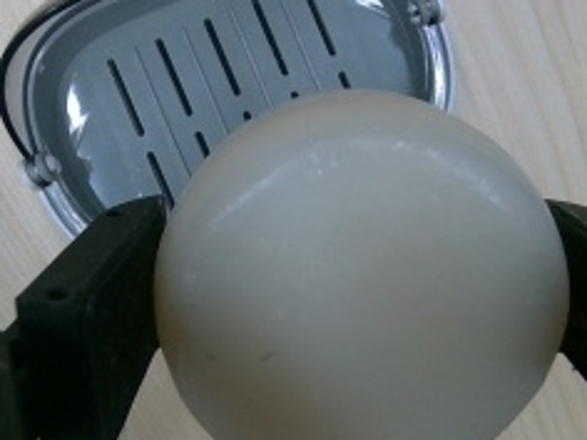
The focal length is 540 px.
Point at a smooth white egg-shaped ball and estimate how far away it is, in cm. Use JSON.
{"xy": [361, 284], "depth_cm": 7.7}
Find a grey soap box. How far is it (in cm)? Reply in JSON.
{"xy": [267, 6], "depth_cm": 17.6}
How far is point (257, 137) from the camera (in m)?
0.078
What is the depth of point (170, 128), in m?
0.176
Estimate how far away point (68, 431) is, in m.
0.070
